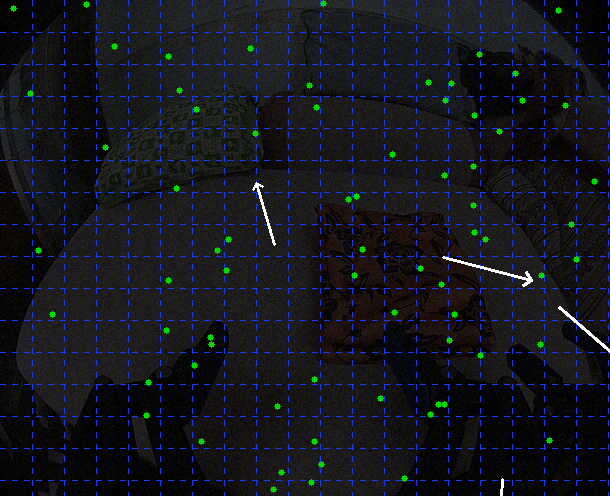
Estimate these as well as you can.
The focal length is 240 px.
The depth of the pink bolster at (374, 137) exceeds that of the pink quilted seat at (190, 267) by 29.9 cm.
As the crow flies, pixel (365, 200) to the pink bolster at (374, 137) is 28.8 cm.
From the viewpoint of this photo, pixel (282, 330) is 29.3 cm away.
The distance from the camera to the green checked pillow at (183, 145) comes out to 53.0 cm.
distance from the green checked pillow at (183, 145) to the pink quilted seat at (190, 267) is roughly 39.3 cm
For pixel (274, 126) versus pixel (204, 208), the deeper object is pixel (274, 126).
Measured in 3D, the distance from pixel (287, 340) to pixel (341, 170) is 60.9 cm.
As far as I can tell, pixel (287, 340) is 28.2 cm from the camera.
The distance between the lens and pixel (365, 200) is 55.8 cm.
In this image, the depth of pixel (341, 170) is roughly 72.2 cm.
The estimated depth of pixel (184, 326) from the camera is 28.7 cm.
